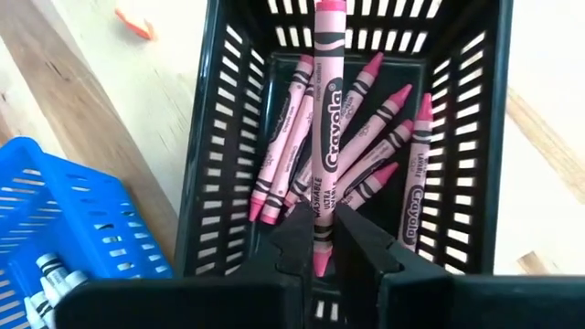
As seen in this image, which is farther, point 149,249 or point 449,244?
point 149,249

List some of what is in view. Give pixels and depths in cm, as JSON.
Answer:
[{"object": "black basket", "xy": [208, 159], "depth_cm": 12.3}, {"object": "pink crayon", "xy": [326, 137], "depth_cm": 8.9}]

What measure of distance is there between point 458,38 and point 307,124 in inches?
3.10

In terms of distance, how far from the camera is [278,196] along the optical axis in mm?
154

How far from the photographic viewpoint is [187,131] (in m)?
0.17

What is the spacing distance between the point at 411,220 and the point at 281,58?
111 millimetres

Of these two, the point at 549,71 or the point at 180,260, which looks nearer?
the point at 180,260

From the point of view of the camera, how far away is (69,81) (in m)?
0.19

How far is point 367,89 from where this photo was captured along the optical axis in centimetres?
15.5

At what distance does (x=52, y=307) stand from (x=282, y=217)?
144 millimetres

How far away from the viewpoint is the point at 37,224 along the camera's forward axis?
0.560 ft

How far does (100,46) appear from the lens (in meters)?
0.19

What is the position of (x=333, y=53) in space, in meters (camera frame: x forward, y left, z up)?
(0.084, -0.010, 0.031)

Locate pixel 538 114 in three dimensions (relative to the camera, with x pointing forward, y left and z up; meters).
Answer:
(0.147, -0.121, 0.025)

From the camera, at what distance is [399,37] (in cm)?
14.3

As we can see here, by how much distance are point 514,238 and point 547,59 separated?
9.2cm

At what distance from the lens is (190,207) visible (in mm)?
115
